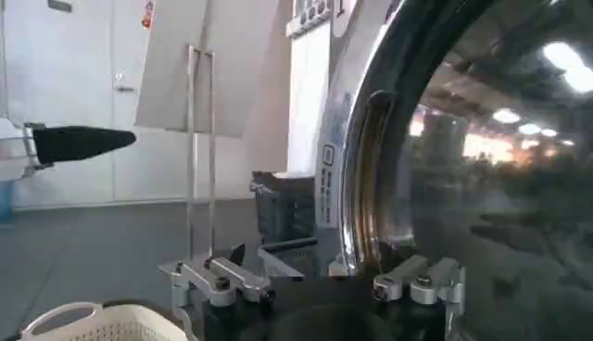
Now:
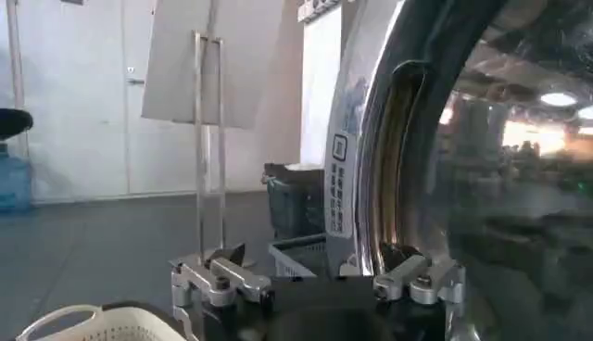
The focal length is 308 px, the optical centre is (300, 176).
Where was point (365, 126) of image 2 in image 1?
[348, 140]
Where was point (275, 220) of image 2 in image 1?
[263, 226]
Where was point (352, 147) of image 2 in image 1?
[338, 157]
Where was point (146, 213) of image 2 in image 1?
[133, 220]
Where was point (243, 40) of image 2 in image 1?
[234, 53]
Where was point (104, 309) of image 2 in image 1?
[104, 306]
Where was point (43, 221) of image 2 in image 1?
[25, 227]
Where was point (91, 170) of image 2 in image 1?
[75, 176]
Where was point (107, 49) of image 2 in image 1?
[96, 56]
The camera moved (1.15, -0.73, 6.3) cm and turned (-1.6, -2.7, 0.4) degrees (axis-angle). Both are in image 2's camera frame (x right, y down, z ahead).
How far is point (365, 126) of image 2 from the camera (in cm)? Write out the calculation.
Same point in image 1: (348, 140)
Lens distortion: small
Without the rotation = (348, 140) rotated by (1.6, 2.7, -0.4) degrees = (363, 131)
Parallax in y = 131 - 126 = 5 px, too small to triangulate
Estimated depth: about 23.2 cm
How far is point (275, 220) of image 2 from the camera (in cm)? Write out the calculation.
Same point in image 1: (263, 226)
Lens distortion: small
Without the rotation = (263, 226) rotated by (1.6, 2.7, -0.4) degrees = (278, 217)
Parallax in x = 278 - 275 = 3 px, too small to triangulate
Estimated depth: about 166.1 cm
